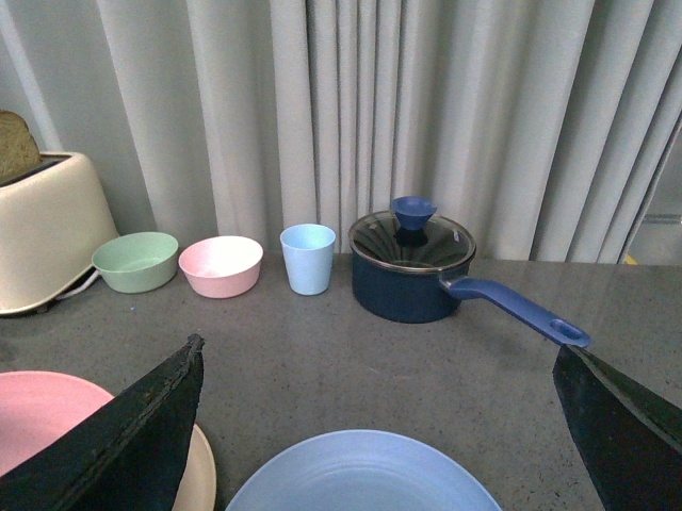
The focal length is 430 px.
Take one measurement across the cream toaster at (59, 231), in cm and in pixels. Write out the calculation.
True size ≈ 21.0 cm
Endpoints: (59, 152), (59, 294)
Size in the image = 294 − 152 = 142 px
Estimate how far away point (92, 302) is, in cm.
58.8
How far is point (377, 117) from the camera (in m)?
0.59
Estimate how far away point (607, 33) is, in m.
0.52
